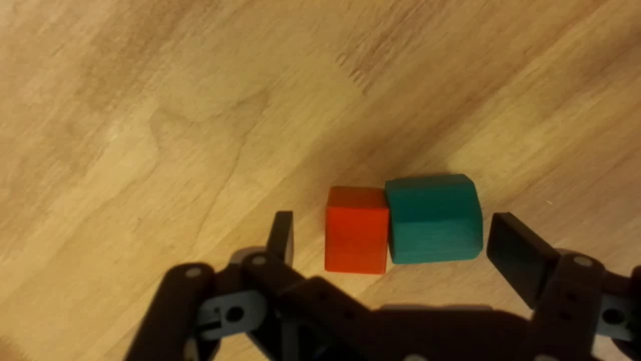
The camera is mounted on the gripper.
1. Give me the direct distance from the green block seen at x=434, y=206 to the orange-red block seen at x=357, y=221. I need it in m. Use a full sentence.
The vector from the green block seen at x=434, y=206 to the orange-red block seen at x=357, y=221 has a length of 0.034 metres.
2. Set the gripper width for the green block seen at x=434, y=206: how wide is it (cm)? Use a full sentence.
The green block seen at x=434, y=206 is roughly 3.8 centimetres across.
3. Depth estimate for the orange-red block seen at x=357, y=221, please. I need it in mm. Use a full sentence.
The z-distance from the camera to the orange-red block seen at x=357, y=221 is 160 millimetres.
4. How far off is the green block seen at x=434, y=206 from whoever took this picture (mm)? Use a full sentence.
The distance from the camera to the green block seen at x=434, y=206 is 158 millimetres.
